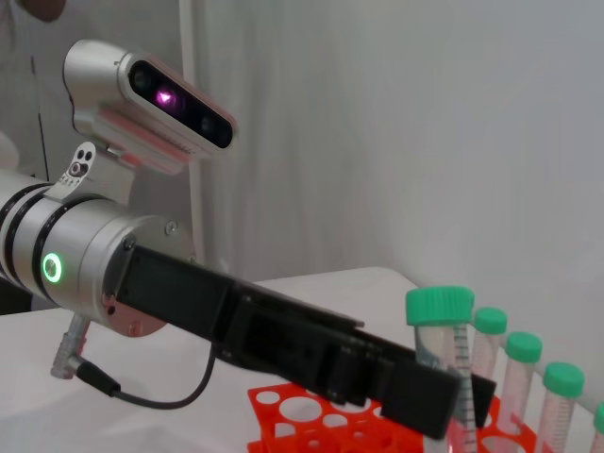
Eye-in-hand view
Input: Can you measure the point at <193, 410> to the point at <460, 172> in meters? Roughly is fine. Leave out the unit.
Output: 0.4
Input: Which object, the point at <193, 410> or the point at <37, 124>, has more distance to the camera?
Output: point at <37, 124>
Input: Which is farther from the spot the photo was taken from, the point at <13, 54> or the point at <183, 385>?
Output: point at <13, 54>
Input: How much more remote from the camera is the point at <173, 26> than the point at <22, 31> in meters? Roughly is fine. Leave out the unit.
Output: 0.2
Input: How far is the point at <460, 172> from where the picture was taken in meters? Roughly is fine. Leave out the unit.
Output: 0.6
